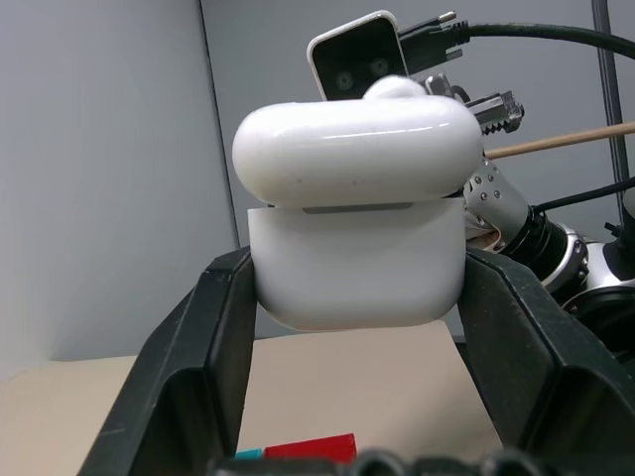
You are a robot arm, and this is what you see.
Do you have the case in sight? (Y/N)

Y

